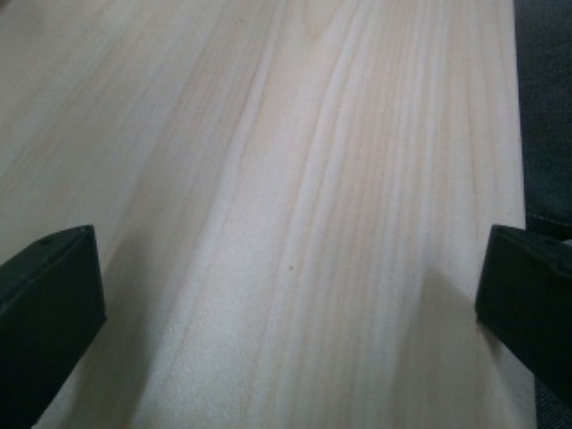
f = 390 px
Which one is closer to the lens, the point at (97, 40) or the point at (129, 199), in this image?
Answer:
point at (129, 199)
Give me the range from the camera to the point at (512, 306). (Unit: mm)
Answer:
79
Estimate the camera's range to the point at (117, 188). (Unit: mm)
Answer:
108
How far away does the point at (335, 227) sit from the point where this was shot? (Unit: mm)
Answer:
109
Quick one: depth of the point at (374, 322)? (Unit: mm)
Answer:
98
